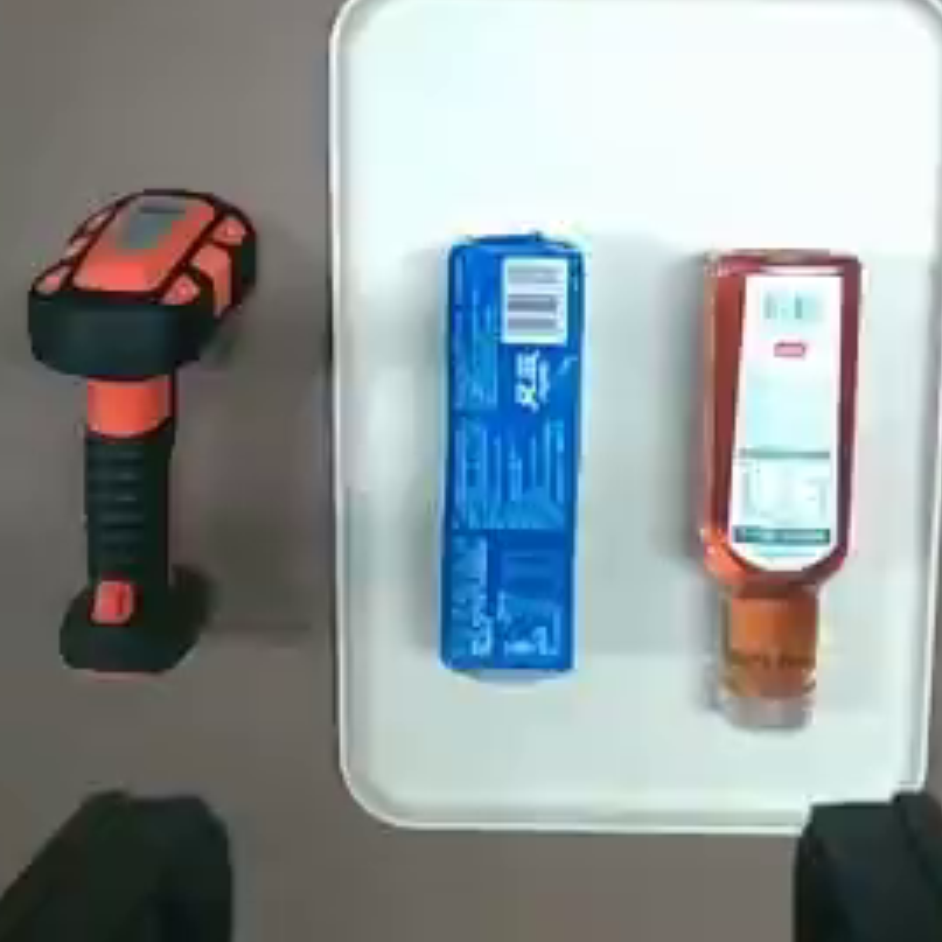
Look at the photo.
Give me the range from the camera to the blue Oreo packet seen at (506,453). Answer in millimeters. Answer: 543 mm from the camera.
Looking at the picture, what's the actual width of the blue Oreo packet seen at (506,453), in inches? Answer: I'd estimate 2.2 in.
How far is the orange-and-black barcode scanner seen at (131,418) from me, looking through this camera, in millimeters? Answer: Maybe 517 mm.
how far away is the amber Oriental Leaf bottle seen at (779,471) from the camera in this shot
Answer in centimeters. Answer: The camera is 53.8 cm from the amber Oriental Leaf bottle seen at (779,471).
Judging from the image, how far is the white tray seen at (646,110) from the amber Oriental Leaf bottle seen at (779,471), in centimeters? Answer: 16.5 cm
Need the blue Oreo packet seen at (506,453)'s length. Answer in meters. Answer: 0.178 m, roughly.
